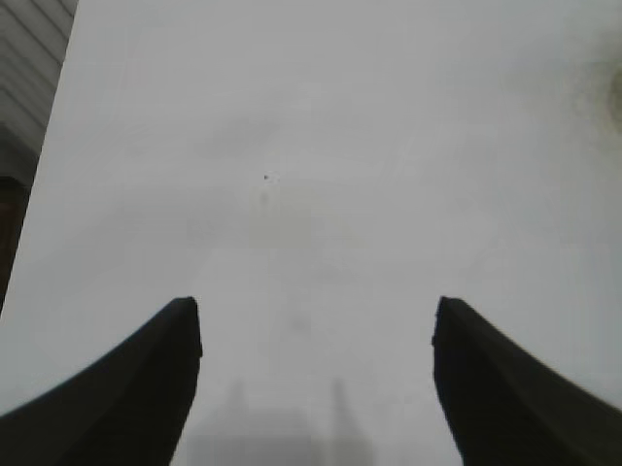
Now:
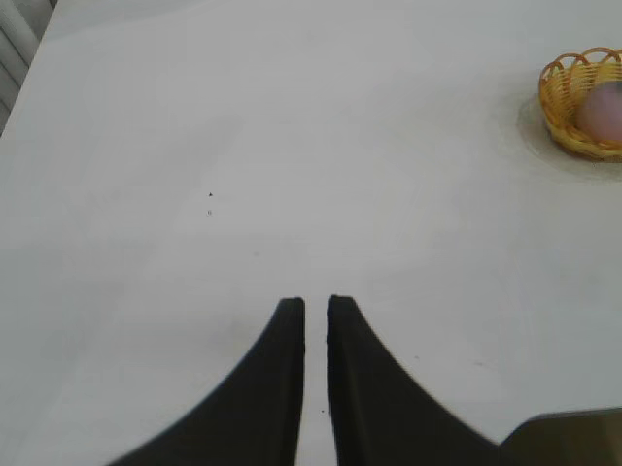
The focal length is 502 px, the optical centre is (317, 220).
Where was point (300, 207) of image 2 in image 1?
[363, 195]
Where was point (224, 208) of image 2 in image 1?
[285, 193]
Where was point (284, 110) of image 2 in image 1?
[347, 76]
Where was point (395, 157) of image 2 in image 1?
[467, 137]
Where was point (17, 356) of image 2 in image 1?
[95, 342]
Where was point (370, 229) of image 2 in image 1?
[436, 223]
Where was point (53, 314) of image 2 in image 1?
[124, 301]
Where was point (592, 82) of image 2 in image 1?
out of view
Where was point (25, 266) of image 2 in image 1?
[95, 250]
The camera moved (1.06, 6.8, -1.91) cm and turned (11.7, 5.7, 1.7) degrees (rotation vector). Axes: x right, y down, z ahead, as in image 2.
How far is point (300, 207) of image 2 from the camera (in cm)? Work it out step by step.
Same point in image 1: (363, 195)
Lens distortion: small
Without the rotation = (363, 195) rotated by (-11.7, -5.7, -1.7) degrees = (314, 297)
Shift in y = 297 − 207 = 90 px
Pixels from centre = 297 − 220 = 77 px
Depth = (focal length × move down − pixels from centre × move ahead) / shift = (502 × 6.8 − 77 × (-1.91)) / 90 = (3413.6 − (-147.07)) / 90 = 3560.67 / 90 = 39.6 cm
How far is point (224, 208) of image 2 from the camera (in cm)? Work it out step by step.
Same point in image 1: (285, 193)
Lens distortion: small
Without the rotation = (285, 193) rotated by (-11.7, -5.7, -1.7) degrees = (234, 298)
Shift in y = 298 − 208 = 90 px
Pixels from centre = 298 − 220 = 78 px
Depth = (focal length × move down − pixels from centre × move ahead) / shift = (502 × 6.8 − 78 × (-1.91)) / 90 = (3413.6 − (-148.98)) / 90 = 3562.58 / 90 = 39.6 cm
